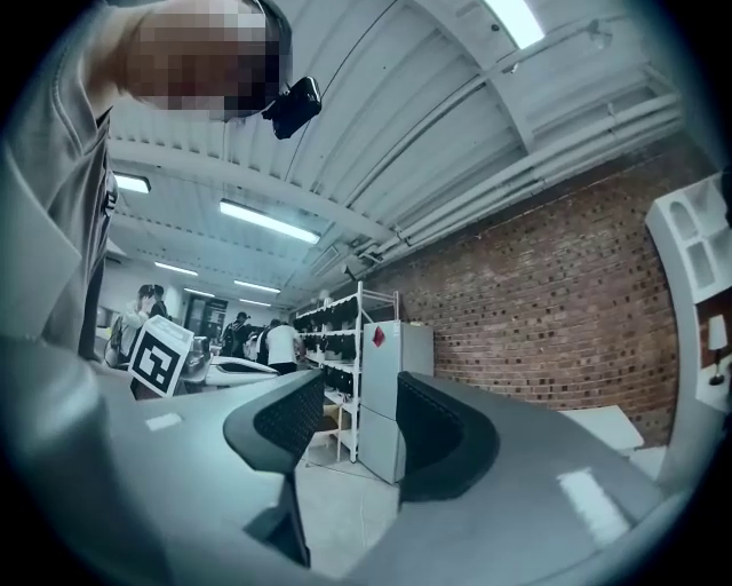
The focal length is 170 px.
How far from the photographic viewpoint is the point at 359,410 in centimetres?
156.4

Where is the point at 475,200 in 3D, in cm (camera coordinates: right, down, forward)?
(101.4, -82.1, 132.5)

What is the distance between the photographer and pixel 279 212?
2.093 metres

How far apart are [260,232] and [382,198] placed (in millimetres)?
2046

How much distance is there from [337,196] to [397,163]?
776 mm

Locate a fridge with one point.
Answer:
(394, 394)

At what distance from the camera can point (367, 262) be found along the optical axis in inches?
106.47

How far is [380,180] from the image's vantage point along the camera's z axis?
161.9 centimetres

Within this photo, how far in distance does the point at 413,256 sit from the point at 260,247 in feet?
9.123

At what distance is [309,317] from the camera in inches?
127.34

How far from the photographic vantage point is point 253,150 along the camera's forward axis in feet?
3.913

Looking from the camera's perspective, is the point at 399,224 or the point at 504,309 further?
the point at 399,224

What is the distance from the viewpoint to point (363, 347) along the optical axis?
176.3cm

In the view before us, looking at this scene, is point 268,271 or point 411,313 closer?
point 411,313

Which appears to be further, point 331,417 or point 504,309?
point 331,417

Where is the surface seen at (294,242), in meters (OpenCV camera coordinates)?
(-1.216, -0.834, 2.811)

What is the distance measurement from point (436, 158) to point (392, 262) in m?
1.547

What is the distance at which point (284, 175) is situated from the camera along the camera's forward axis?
5.026 feet
